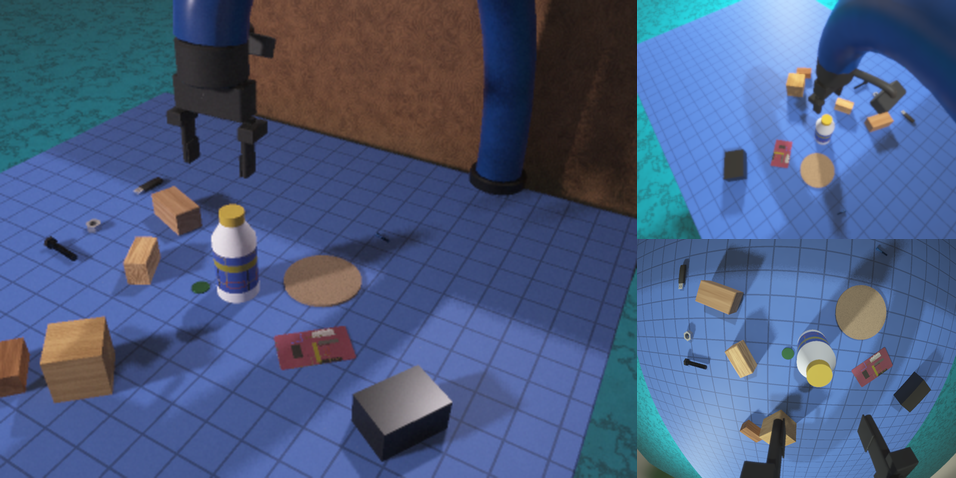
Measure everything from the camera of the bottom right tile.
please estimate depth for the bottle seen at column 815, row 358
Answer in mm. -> I'd estimate 185 mm.
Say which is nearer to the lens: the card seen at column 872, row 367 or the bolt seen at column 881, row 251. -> The bolt is nearer the lens.
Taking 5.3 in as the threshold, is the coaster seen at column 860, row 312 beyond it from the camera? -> yep
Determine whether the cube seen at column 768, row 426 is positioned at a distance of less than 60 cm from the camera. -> yep
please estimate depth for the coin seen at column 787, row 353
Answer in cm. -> Approximately 29.1 cm.
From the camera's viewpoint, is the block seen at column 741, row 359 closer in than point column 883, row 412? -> yep
